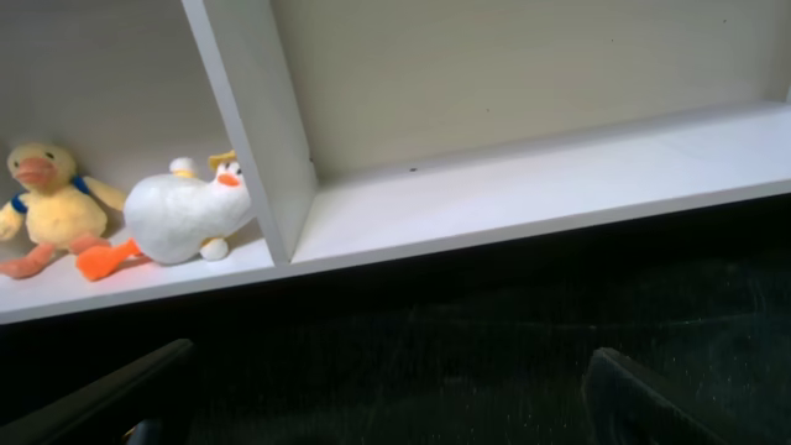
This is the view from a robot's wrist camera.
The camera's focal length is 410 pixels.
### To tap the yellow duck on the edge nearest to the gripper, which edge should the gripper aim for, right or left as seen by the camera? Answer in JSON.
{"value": "right"}

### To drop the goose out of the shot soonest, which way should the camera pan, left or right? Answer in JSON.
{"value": "right"}

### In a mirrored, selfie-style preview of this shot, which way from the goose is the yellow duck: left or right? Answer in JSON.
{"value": "right"}

